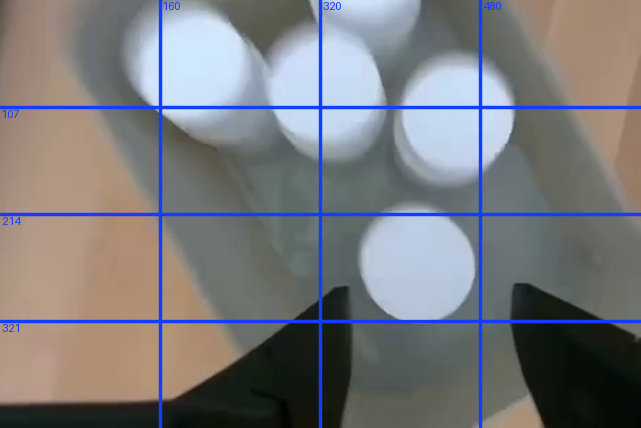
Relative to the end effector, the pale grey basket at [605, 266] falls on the right.
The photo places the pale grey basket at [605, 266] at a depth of 0.213 m.
